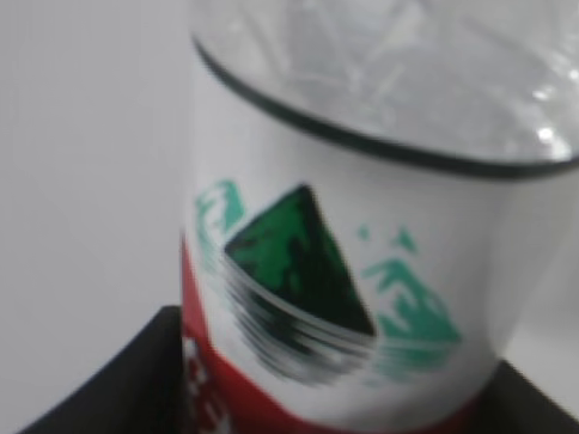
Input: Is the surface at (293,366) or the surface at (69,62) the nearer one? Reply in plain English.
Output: Measured from the camera, the closer of the surface at (293,366) and the surface at (69,62) is the surface at (293,366).
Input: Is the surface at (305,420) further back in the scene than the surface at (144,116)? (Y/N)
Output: N
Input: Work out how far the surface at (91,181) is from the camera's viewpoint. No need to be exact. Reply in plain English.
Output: The distance between the lens and the surface at (91,181) is 30 centimetres.
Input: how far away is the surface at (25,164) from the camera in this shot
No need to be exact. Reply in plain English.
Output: Looking through the camera, the surface at (25,164) is about 28 centimetres away.
